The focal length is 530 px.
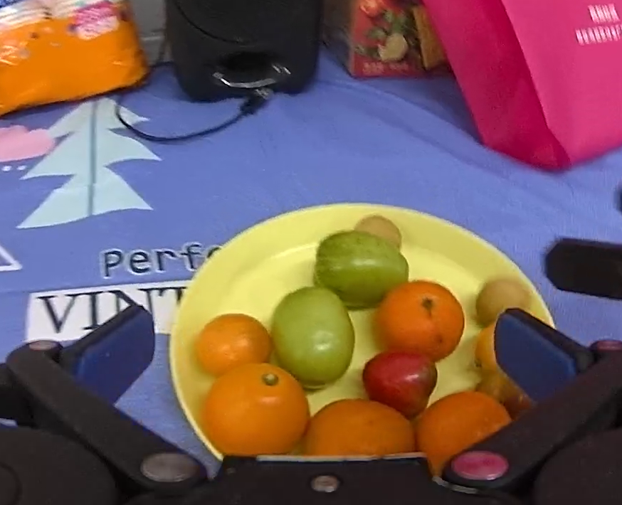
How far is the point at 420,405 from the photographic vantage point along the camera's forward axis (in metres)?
0.213

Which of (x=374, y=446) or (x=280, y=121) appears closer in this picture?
(x=374, y=446)

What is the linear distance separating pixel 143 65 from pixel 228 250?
23.5cm

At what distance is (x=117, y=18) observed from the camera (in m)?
0.388

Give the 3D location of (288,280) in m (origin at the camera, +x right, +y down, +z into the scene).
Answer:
(-0.012, 0.015, 0.286)

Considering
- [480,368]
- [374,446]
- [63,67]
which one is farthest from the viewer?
[63,67]

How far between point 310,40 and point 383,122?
0.302ft

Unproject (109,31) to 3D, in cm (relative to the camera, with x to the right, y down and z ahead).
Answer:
(-16.7, -17.6, 38.6)

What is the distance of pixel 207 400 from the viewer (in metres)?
0.201

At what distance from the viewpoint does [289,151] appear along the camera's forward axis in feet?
1.222

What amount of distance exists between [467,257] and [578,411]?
0.225 m

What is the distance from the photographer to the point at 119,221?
1.018 feet

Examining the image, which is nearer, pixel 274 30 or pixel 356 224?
pixel 356 224

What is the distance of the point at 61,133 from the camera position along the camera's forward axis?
375 millimetres

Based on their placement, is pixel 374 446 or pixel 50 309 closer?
pixel 374 446

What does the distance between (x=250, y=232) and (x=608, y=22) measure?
366 mm

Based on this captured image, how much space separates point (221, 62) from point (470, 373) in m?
0.300

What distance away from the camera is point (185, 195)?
0.332m

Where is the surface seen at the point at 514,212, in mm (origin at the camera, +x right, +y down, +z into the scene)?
(136, -25, 337)

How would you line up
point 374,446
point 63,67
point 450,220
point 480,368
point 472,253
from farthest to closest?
point 63,67 → point 450,220 → point 472,253 → point 480,368 → point 374,446

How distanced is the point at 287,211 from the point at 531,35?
0.213 meters

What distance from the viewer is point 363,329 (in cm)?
26.4

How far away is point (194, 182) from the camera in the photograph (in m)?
0.342
